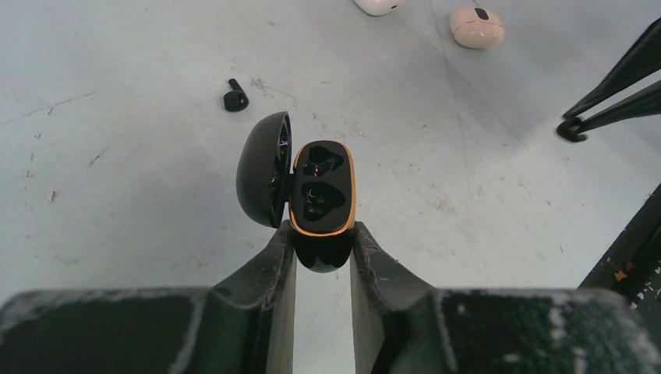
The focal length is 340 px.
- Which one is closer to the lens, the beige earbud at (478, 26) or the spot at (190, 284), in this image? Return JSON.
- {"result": "spot at (190, 284)"}
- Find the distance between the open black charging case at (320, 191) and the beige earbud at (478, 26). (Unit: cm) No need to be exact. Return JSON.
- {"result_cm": 30}
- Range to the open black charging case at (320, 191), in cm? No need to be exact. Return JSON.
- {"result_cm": 12}
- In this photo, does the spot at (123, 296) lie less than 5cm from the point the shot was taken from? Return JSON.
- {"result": true}
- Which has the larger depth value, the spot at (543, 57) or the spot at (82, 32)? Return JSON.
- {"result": "spot at (543, 57)"}
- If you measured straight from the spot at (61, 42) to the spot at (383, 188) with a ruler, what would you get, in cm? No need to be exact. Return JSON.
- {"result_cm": 26}
